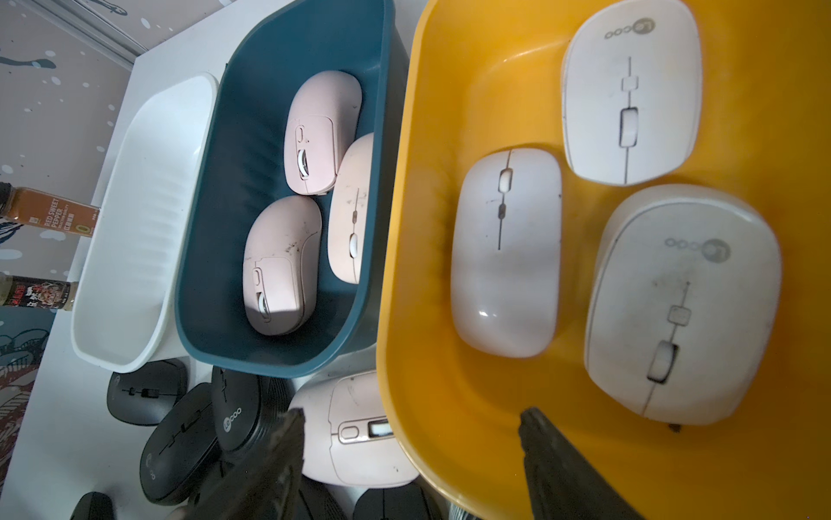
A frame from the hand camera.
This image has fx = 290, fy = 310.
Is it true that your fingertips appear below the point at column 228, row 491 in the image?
no
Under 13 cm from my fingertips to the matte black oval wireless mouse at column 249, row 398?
no
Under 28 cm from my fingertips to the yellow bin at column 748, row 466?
yes
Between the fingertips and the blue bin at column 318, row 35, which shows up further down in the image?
the fingertips
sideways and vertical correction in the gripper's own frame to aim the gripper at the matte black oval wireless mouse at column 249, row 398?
11.9 cm to the left; 9.0 cm down
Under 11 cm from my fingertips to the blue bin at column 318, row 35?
no
